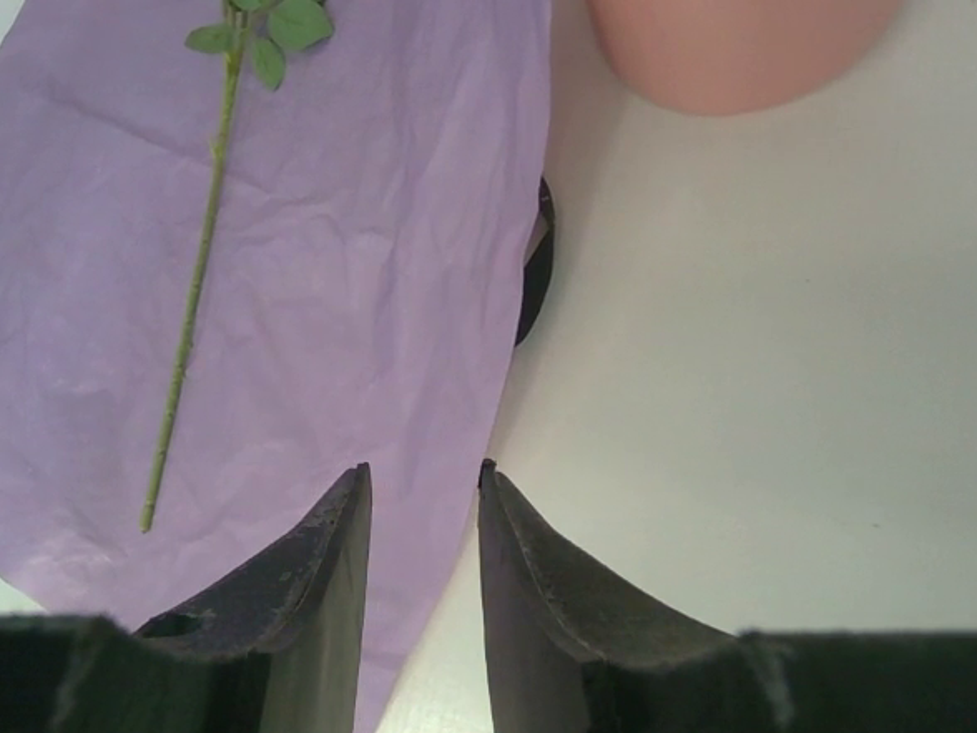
Split the photo with one vertical cut so the stem at (241, 34) and the vase at (711, 57) land in different parts: is the stem at (241, 34) in the left or right part?
left

If the vase at (711, 57) shifted slightly left in the frame, would the horizontal distance between the vase at (711, 57) and the stem at (241, 34) shrink?
yes

